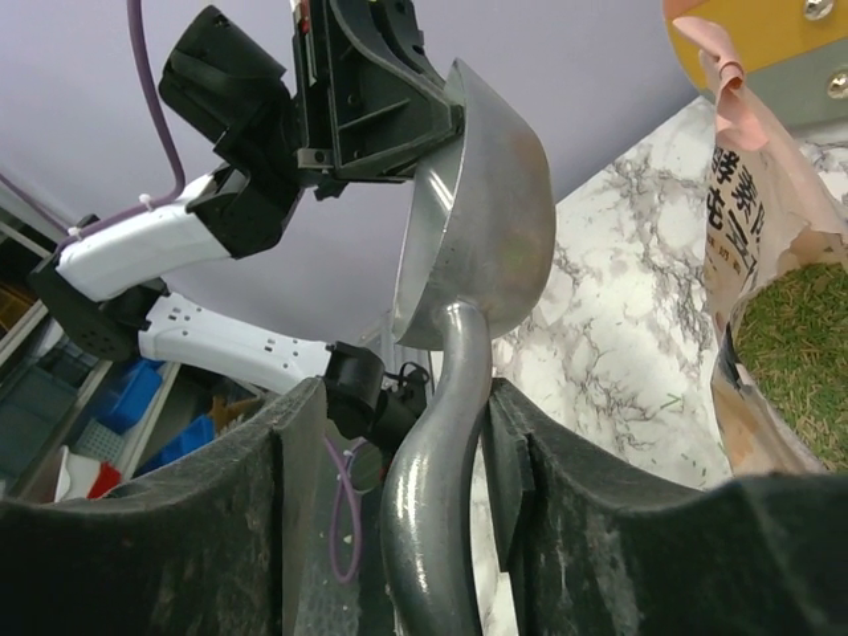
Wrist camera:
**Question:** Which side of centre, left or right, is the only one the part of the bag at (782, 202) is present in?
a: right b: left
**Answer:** a

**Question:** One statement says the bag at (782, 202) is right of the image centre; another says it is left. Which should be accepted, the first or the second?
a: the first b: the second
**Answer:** a

